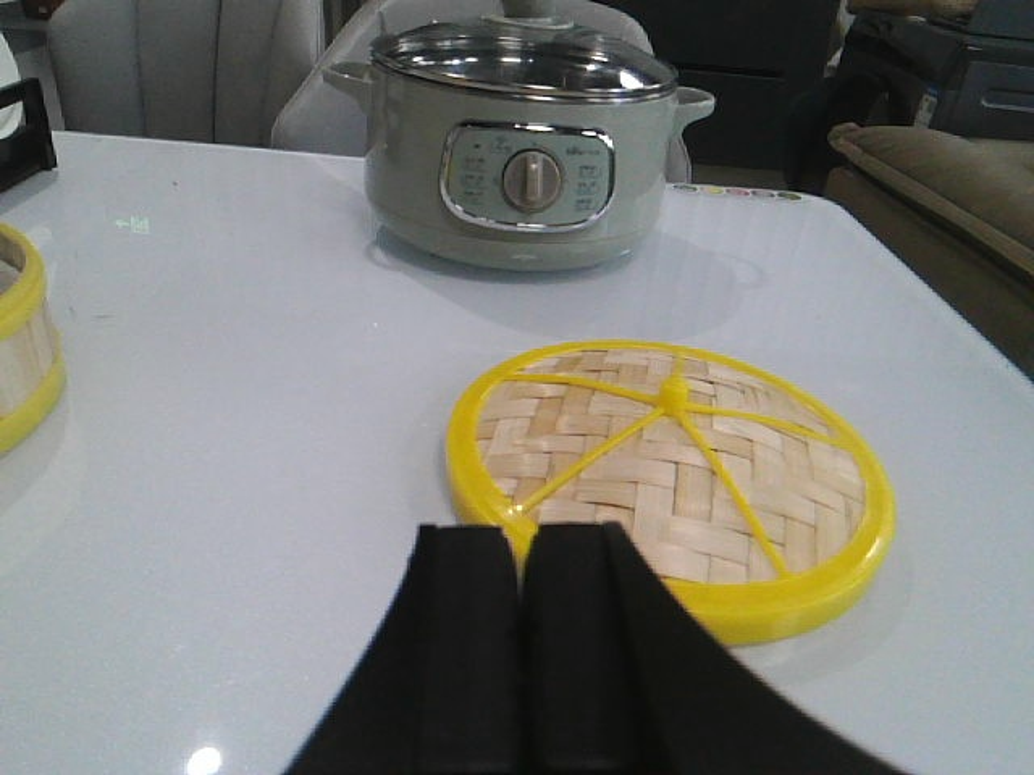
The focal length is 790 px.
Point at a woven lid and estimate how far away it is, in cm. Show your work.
Position in the image: (671, 472)
Edge pixels: (466, 391), (881, 564)
Size in the image = sqrt((881 - 466)^2 + (564 - 391)^2) = 450 px
Actual size ≈ 21.4 cm
Distance from the camera = focal length * actual size / size in the image = 790 * 21.4 / 450 = 37.6 cm
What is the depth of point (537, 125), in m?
0.535
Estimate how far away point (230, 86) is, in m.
1.374
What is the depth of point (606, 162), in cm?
55.8
